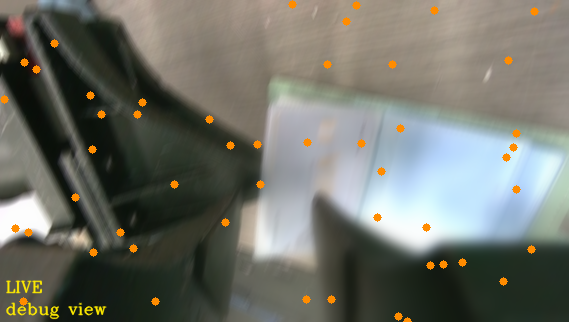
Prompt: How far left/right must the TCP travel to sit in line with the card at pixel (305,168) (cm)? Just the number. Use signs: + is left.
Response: -1.6

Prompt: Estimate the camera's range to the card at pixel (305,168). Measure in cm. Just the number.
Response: 15.3

